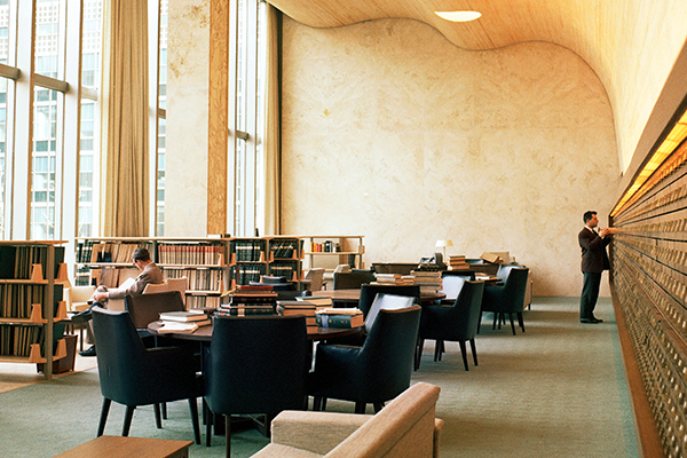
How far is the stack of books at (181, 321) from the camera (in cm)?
405.5
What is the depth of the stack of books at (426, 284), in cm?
657.4
